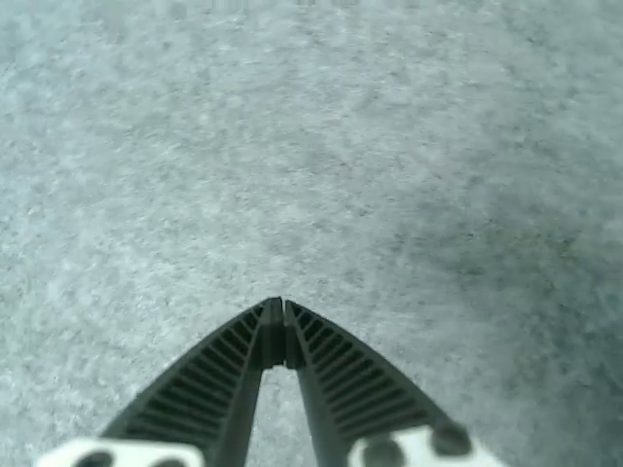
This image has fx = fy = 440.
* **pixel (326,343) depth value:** 108 mm.
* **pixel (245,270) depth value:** 237 mm.
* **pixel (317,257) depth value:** 236 mm.
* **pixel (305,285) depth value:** 238 mm.
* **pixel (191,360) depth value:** 101 mm.
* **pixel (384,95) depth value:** 227 mm.
